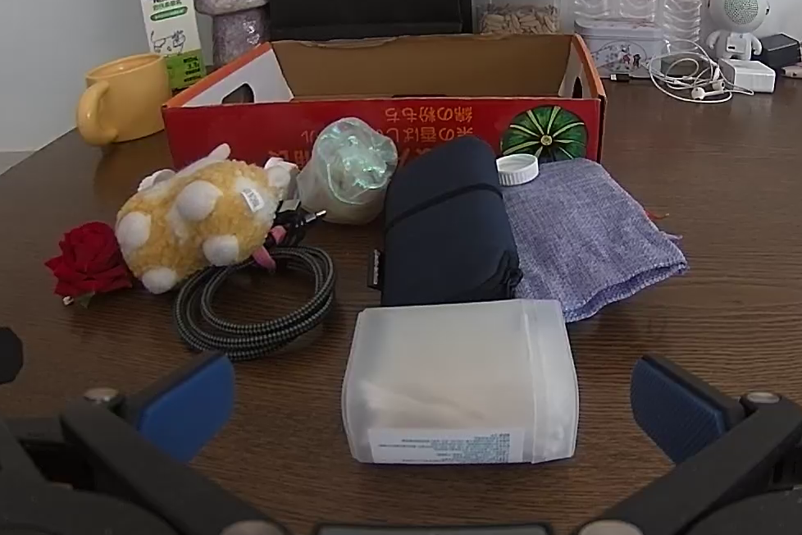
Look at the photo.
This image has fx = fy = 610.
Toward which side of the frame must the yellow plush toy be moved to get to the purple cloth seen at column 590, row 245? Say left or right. right
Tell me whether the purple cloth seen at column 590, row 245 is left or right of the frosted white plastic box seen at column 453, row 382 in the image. right
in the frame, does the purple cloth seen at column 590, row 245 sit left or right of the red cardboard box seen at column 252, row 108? right
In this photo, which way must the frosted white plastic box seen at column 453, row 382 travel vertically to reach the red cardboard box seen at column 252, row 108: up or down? up
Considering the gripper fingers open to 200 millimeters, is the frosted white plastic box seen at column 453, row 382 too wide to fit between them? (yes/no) no
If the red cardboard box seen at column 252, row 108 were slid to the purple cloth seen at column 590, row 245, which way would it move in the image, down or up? down
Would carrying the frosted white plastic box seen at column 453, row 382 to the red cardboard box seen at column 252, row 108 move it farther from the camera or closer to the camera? farther
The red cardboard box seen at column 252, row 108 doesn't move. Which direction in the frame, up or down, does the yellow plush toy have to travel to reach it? up
